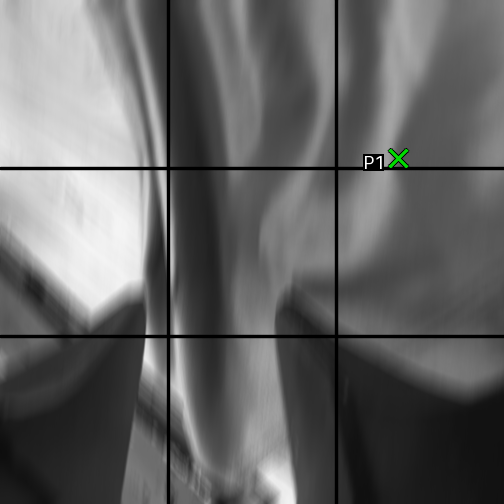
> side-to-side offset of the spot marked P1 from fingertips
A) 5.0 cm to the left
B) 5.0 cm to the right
B)
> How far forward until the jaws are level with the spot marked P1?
1.3 cm
